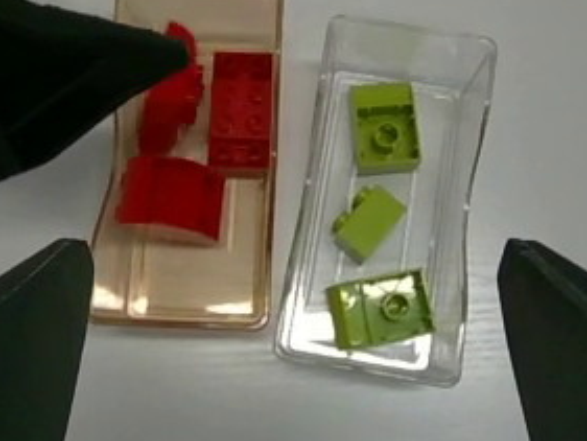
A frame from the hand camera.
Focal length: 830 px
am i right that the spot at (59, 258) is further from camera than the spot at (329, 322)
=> No
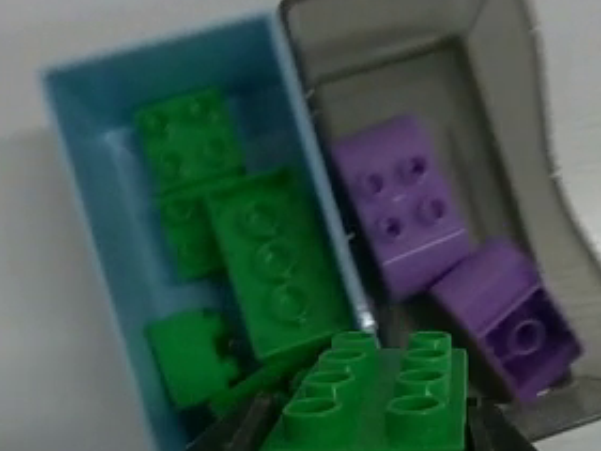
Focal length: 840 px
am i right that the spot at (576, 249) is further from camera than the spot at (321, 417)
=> Yes
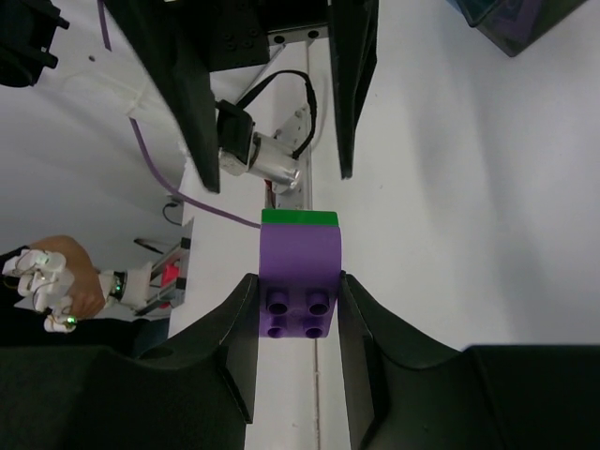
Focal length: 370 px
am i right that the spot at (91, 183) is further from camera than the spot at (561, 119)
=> Yes
